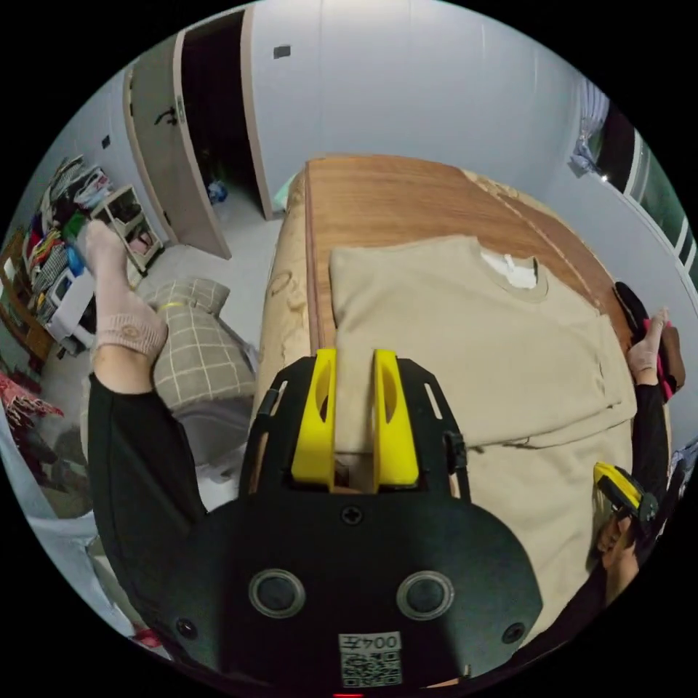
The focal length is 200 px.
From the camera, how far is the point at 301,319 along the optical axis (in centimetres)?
24.0

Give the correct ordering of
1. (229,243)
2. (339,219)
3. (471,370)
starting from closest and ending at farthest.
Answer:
(471,370) < (339,219) < (229,243)

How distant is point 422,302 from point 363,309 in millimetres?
81

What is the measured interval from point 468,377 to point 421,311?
0.09 metres

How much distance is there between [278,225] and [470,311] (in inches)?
64.02

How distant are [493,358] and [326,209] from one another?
1.393 feet

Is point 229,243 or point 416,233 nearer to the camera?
point 416,233

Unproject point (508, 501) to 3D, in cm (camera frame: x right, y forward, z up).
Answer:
(16.0, 14.2, -15.0)

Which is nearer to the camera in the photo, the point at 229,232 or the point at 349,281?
the point at 349,281

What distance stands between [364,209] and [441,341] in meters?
0.36

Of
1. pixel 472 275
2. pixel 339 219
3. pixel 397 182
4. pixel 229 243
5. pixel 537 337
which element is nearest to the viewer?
pixel 537 337

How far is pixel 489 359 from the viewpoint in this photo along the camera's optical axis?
0.20 metres

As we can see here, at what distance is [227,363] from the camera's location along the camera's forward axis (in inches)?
11.55

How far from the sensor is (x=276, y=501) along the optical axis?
4.8cm

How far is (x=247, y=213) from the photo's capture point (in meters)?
1.47

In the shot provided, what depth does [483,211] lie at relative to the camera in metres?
0.48

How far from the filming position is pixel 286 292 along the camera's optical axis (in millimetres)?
269

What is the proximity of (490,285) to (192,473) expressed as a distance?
1.611ft

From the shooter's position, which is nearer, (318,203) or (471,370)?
(471,370)

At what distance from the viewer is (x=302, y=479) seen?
0.200 feet

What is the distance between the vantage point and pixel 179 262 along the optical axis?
116.6 centimetres

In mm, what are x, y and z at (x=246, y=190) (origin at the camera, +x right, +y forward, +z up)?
(-1288, 1782, 1972)

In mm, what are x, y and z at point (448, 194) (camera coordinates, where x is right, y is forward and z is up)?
(313, 511, 532)
